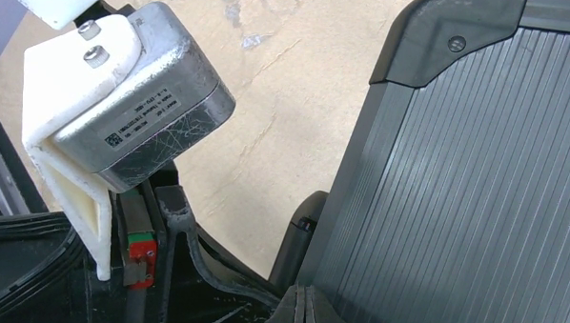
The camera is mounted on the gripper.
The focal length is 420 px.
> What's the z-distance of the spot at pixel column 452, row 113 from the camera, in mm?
~142 millimetres
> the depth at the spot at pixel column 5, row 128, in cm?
~49.3 centimetres
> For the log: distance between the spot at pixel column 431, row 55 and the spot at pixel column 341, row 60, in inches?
~5.6 inches
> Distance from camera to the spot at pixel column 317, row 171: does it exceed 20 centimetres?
Yes
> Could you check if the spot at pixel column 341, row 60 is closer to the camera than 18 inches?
Yes
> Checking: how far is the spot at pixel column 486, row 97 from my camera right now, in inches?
~5.4 inches
